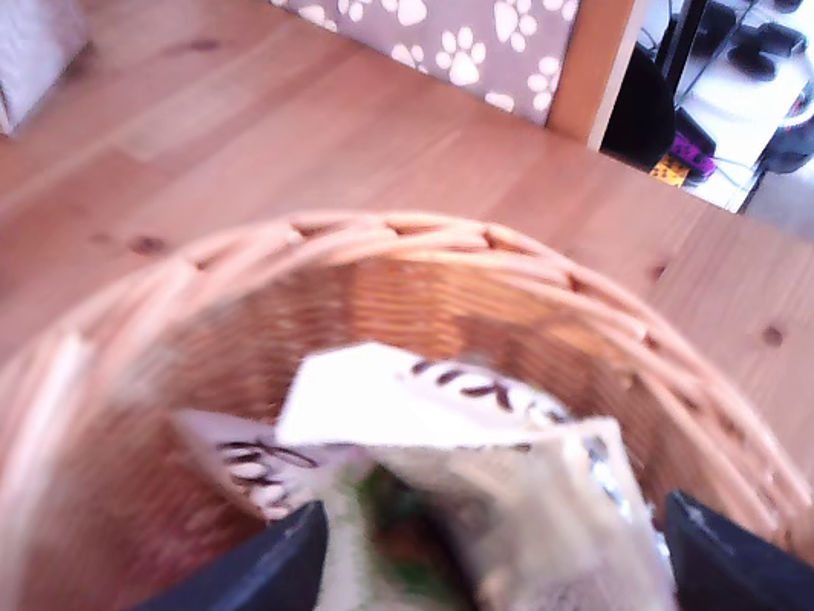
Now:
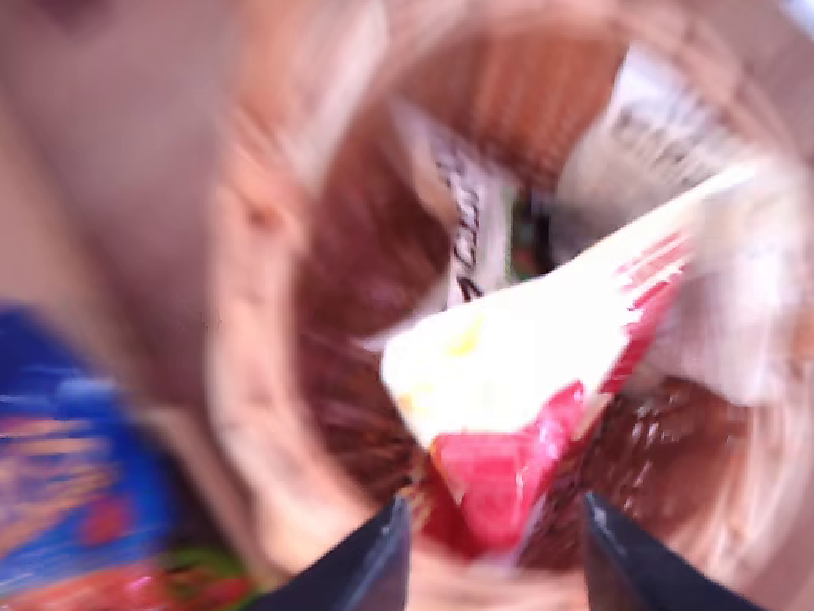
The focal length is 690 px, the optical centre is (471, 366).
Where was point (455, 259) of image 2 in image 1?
hidden
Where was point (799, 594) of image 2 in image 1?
out of view
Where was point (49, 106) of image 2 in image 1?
out of view
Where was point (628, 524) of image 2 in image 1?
on the gripper
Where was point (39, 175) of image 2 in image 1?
out of view
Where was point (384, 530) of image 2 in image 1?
on the gripper
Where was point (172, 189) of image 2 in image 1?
out of view
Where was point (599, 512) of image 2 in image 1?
on the gripper
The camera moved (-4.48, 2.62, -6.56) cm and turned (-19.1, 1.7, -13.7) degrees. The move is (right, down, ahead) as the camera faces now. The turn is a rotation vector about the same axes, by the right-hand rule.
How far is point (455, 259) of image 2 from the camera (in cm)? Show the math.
Same point in image 1: hidden, so can't triangulate
Depth ≈ 22.2 cm
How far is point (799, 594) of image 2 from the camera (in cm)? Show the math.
Same point in image 1: out of view, so can't triangulate
Depth ≈ 31.3 cm
